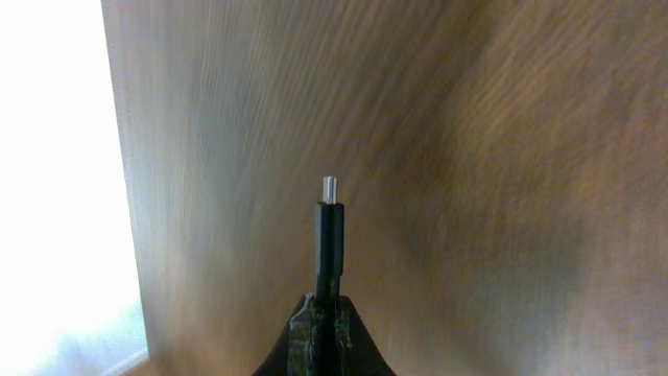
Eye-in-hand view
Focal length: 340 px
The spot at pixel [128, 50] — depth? 23.9cm
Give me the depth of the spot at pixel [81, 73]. 27.7cm
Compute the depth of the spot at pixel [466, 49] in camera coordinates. 7.6cm
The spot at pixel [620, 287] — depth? 6.9cm
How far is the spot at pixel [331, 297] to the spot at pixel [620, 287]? 6.2cm
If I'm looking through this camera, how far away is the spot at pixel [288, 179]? 14.5cm
